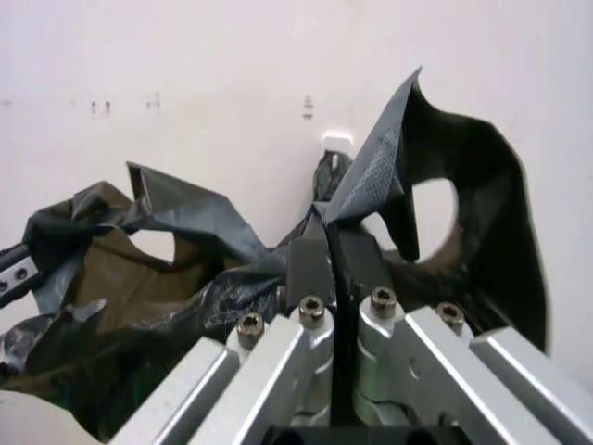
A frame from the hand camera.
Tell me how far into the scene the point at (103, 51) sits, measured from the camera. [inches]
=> Approximately 20.9 in
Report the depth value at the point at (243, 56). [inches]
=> Approximately 19.7 in
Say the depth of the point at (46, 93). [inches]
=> Approximately 22.0 in
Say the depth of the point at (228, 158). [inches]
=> Approximately 20.7 in
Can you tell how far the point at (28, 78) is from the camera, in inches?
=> Approximately 22.0 in
